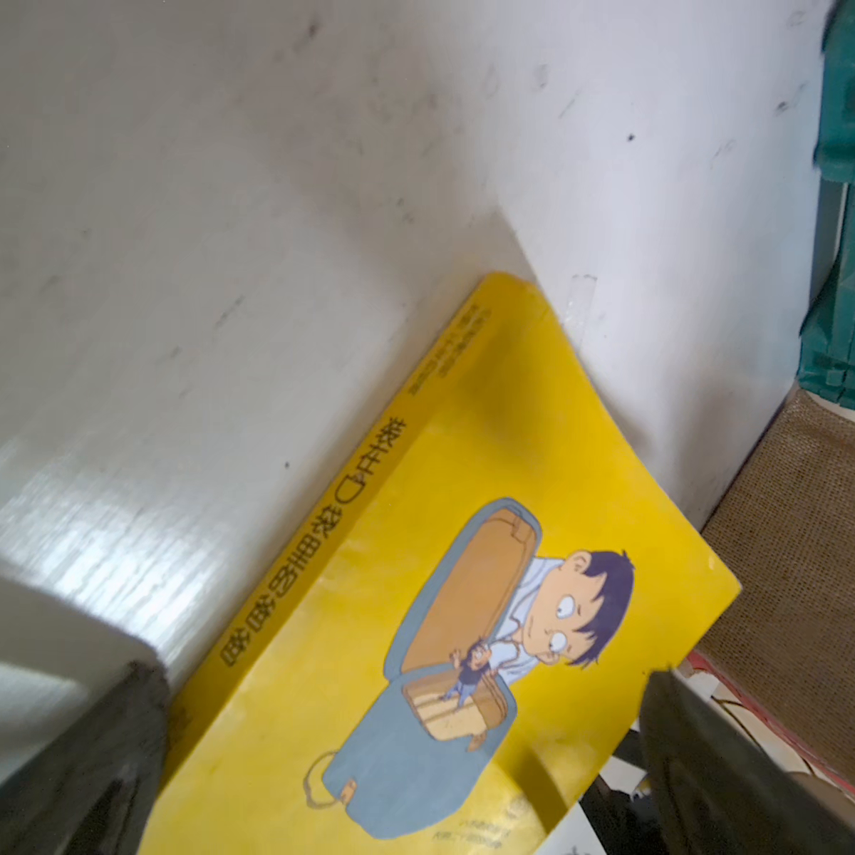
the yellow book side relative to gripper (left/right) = right
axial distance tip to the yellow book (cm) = 3.5
